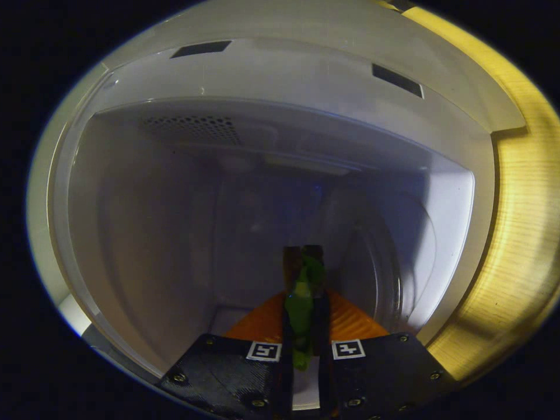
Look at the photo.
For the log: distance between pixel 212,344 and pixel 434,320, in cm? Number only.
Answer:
15.5
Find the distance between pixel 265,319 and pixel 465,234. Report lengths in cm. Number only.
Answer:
14.0
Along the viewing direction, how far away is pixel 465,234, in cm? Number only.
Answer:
7.7
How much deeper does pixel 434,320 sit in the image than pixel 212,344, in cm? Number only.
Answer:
2.3
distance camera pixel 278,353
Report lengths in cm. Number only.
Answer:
5.9
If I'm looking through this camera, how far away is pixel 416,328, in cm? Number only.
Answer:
9.0
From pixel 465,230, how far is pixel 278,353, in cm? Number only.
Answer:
13.4
